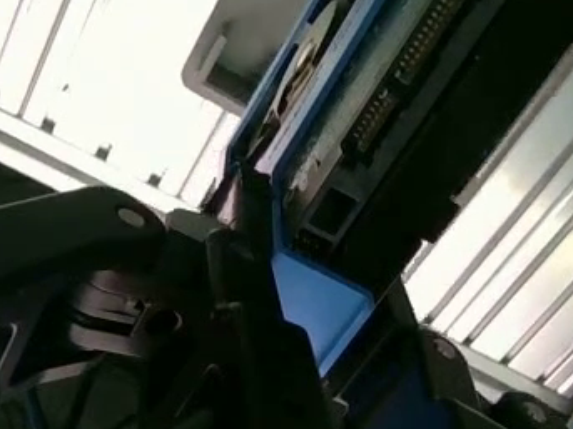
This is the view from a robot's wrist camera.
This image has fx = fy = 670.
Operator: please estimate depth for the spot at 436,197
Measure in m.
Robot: From the viewpoint of this photo, the spot at 436,197 is 0.123 m away.
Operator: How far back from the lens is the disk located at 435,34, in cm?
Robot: The camera is separated from the disk located at 435,34 by 11.8 cm.
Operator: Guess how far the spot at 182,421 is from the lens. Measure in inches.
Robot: From the viewpoint of this photo, the spot at 182,421 is 3.2 in away.
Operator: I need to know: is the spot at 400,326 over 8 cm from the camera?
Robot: yep
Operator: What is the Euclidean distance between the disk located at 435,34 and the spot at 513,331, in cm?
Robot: A string stretched from the disk located at 435,34 to the spot at 513,331 would measure 46.3 cm.
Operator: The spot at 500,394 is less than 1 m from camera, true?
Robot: yep
